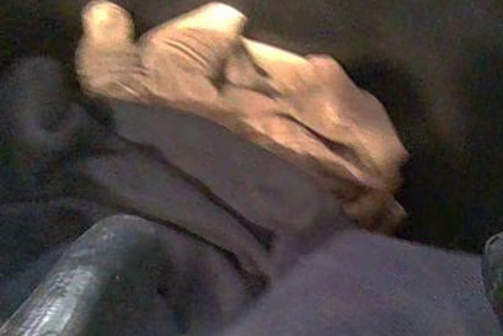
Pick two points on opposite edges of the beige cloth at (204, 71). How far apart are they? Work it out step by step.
True size ≈ 19.8 cm
Edges: (82, 13), (399, 165)
Size in pixels = √((399 − 82)² + (165 − 13)²) = 352 px
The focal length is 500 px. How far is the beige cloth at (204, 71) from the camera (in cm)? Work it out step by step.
Depth = focal length × true size / size in pixels = 500 × 19.8 / 352 = 28.1 cm
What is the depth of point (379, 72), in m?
0.264
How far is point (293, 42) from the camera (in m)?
0.288
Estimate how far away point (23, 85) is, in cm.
24.7
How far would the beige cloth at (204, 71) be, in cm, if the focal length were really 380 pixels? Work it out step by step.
Depth = focal length × true size / size in pixels = 380 × 19.8 / 352 = 21.4 cm
